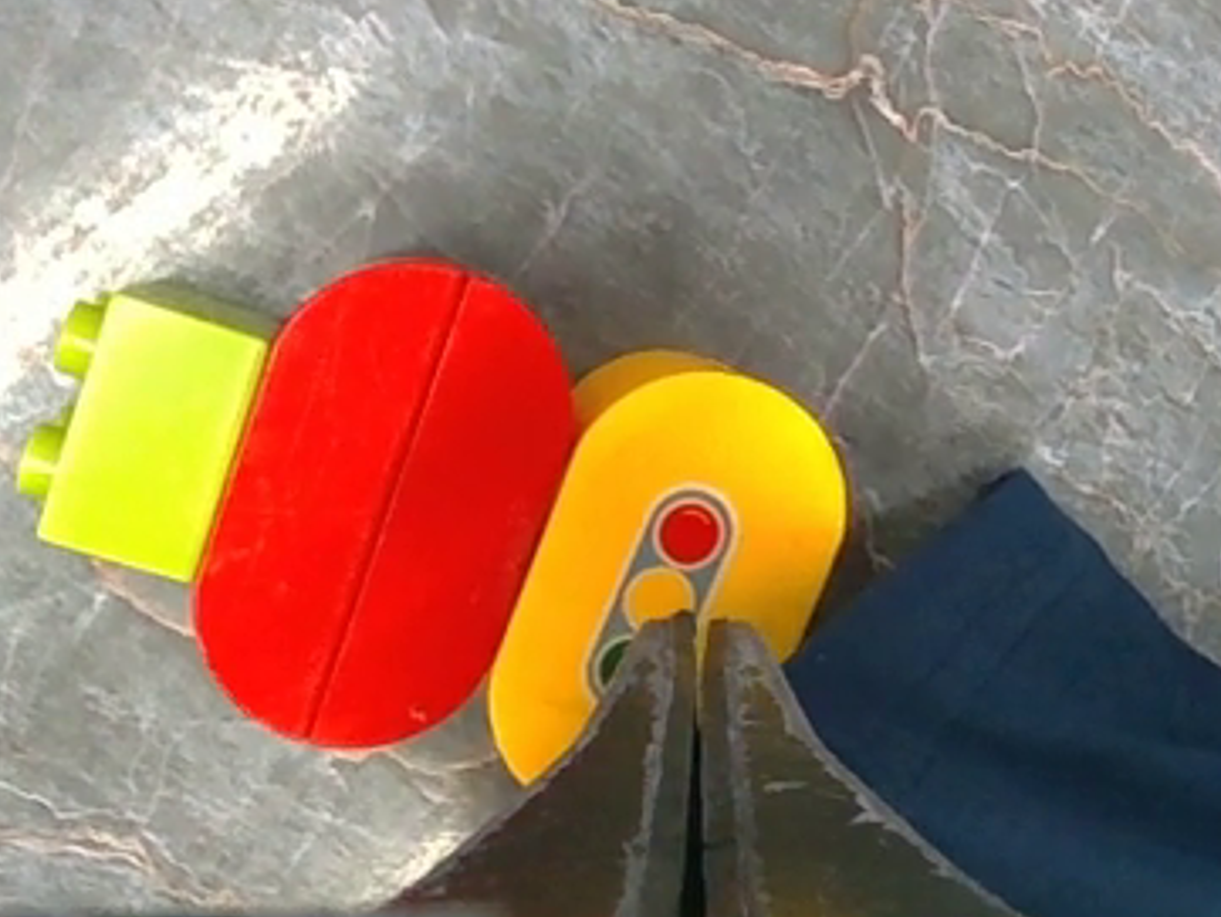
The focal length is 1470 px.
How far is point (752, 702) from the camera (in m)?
0.119
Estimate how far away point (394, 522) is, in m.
0.180
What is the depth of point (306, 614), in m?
0.180
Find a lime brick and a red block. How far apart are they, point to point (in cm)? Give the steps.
Lime brick: pixel (150, 434), depth ~ 17.4 cm
Red block: pixel (383, 512), depth ~ 18.0 cm
Gap across the image ~ 2.8 cm
Depth gap = 18.0 - 17.4 = 0.6 cm
Distance = sqrt(gap across the image**2 + depth gap**2) = sqrt(2.8**2 + 0.6**2) = 2.9 cm
